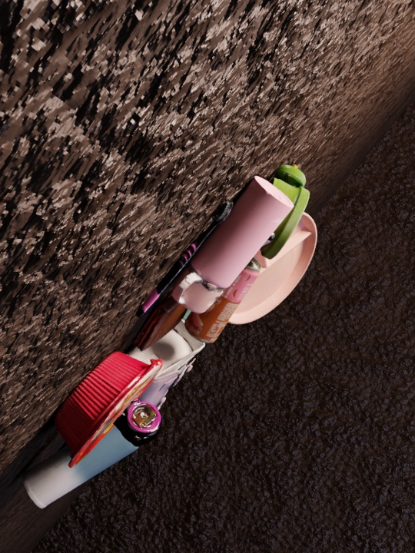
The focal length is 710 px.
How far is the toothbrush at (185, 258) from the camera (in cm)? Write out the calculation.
Opposite edges: (231, 201), (138, 316)
True size across the line of sight ~ 18.3 cm
Size in the image = sqrt((231 - 138)**2 + (316 - 201)**2) = 148 px
Distance = focal length * true size / size in the image = 710 * 18.3 / 148 = 87.8 cm
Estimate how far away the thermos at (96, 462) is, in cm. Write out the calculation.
Opposite edges: (28, 495), (124, 437)
True size across the line of sight ~ 17.4 cm
Size in the image = sqrt((124 - 28)**2 + (495 - 437)**2) = 112 px
Distance = focal length * true size / size in the image = 710 * 17.4 / 112 = 110.3 cm
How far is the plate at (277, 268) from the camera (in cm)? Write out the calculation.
Opposite edges: (312, 218), (230, 323)
True size across the line of sight ~ 23.0 cm
Size in the image = sqrt((312 - 230)**2 + (323 - 218)**2) = 133 px
Distance = focal length * true size / size in the image = 710 * 23.0 / 133 = 122.8 cm
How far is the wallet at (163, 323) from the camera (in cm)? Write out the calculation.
Opposite edges: (180, 294), (134, 345)
True size across the line of sight ~ 10.4 cm
Size in the image = sqrt((180 - 134)**2 + (345 - 294)**2) = 69 px
Distance = focal length * true size / size in the image = 710 * 10.4 / 69 = 107.0 cm
